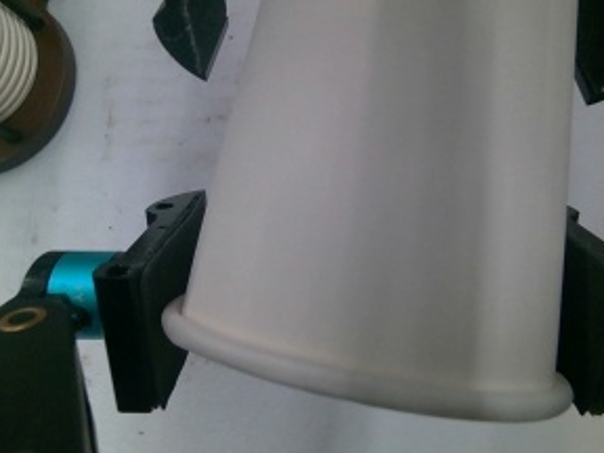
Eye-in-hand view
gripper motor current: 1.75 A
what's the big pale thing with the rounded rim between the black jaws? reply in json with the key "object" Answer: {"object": "cup"}
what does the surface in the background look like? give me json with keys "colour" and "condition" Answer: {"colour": "whitish grey", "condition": "a bit scuffed and marked"}
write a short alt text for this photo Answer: white cup between black gripper jaws
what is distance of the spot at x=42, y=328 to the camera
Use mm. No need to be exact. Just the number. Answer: 68
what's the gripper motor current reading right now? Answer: the gripper motor current is 1.75 A.
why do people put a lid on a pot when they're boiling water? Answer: a lid keeps the heat in, so the water boils faster.
